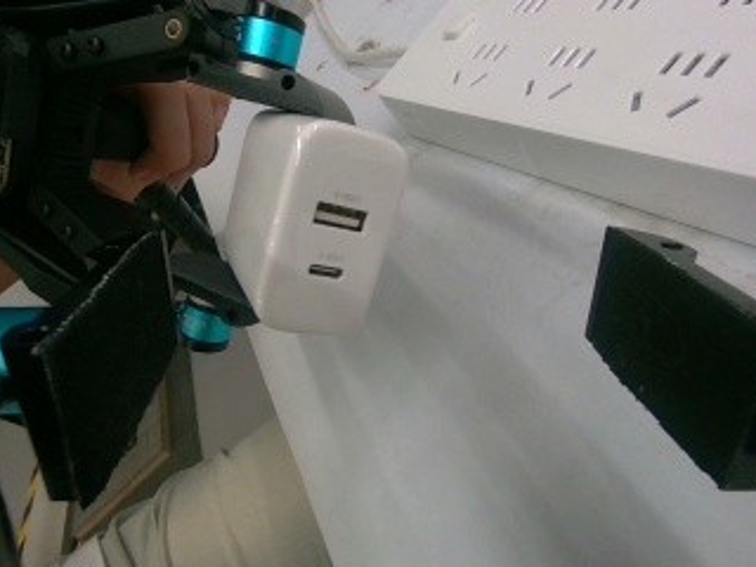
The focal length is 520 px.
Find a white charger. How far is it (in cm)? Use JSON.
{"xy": [322, 171], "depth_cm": 10.6}
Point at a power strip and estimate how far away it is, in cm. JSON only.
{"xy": [660, 102], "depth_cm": 13.9}
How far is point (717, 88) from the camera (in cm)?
13.0
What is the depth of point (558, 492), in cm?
13.2
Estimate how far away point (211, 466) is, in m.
0.43
